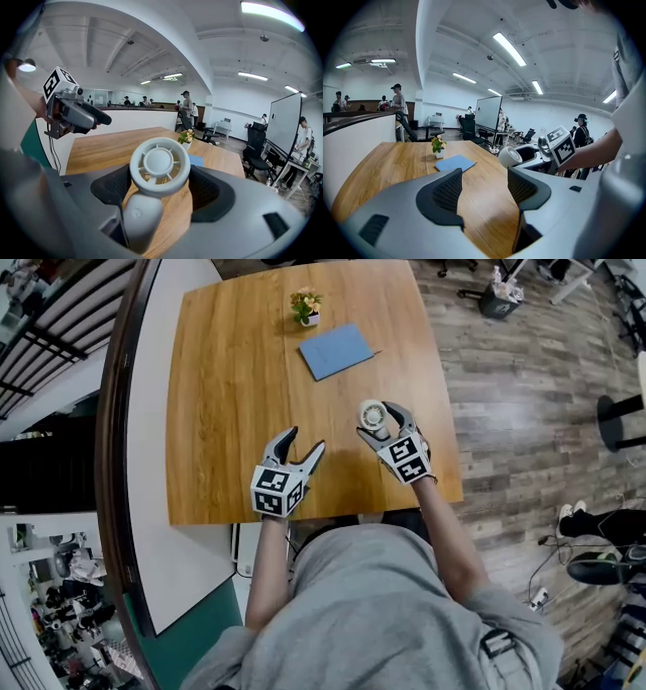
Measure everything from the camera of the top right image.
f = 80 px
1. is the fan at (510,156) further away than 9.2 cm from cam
yes
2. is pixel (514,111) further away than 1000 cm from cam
no
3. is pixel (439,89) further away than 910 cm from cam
no
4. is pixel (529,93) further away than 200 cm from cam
yes
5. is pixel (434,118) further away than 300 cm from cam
yes
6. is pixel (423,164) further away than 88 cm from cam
no
